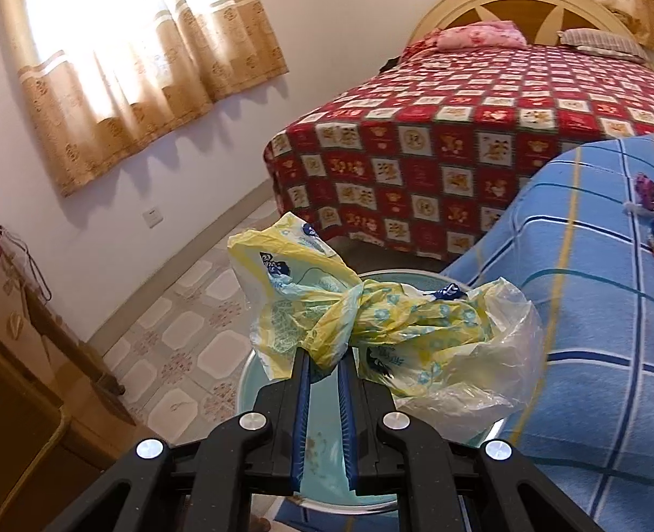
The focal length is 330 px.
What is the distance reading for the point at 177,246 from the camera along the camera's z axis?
64.76 inches

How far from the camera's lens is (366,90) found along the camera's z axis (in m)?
1.12

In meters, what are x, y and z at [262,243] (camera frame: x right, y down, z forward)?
(-0.028, -0.010, 0.146)

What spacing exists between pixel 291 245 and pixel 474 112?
0.70m

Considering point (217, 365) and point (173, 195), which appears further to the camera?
point (173, 195)

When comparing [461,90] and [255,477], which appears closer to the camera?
[255,477]

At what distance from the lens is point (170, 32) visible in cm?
120.4

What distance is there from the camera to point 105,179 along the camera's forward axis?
124.0 centimetres

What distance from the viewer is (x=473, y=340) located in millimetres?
104

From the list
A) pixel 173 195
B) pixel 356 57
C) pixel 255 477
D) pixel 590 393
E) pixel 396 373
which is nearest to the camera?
pixel 255 477

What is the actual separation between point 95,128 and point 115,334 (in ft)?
3.22

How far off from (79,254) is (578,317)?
164.3 centimetres

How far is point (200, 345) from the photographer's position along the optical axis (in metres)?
1.21

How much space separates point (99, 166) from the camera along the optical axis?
115.3 cm

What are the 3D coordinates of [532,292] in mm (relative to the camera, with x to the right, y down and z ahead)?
(179, 22, 250)

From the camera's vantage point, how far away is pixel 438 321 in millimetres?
110

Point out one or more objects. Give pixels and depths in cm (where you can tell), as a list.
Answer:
- table (609, 407)
- knotted yellow bag (366, 320): 11.2 cm
- pale blue bin (323, 439)

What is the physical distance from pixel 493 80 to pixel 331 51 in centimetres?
189.3
